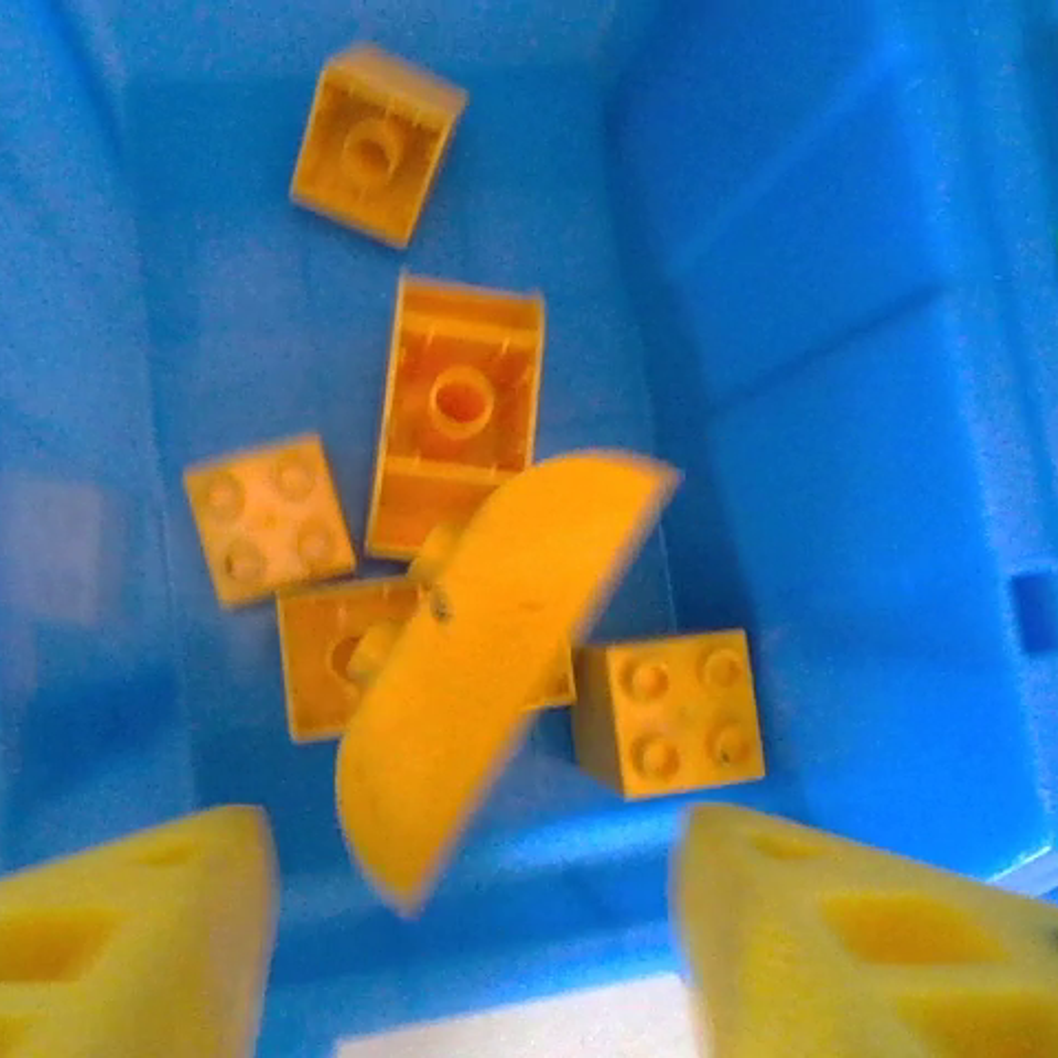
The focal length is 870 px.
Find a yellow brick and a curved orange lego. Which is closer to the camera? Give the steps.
Yellow brick: at (384, 115), depth ≈ 20.2 cm
Curved orange lego: at (536, 563), depth ≈ 11.7 cm
Comparison: 11.7 < 20.2
Closer to the camera: curved orange lego
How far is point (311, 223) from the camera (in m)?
0.222
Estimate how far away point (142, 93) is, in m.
0.217
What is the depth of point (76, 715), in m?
0.132
